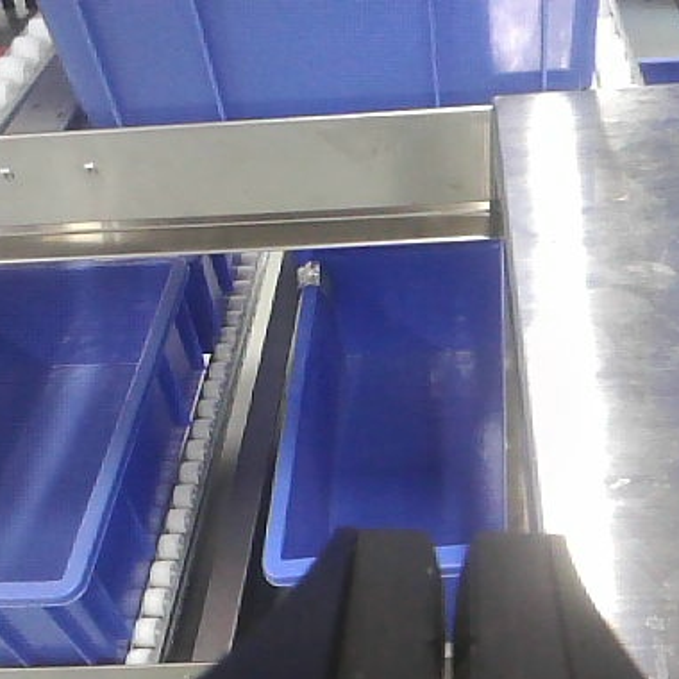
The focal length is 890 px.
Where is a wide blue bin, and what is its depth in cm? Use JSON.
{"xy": [145, 61], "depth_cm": 52.2}
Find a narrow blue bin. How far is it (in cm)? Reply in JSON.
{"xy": [392, 442], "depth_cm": 104.0}
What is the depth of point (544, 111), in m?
0.49
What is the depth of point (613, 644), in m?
0.09
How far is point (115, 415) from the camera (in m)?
1.09
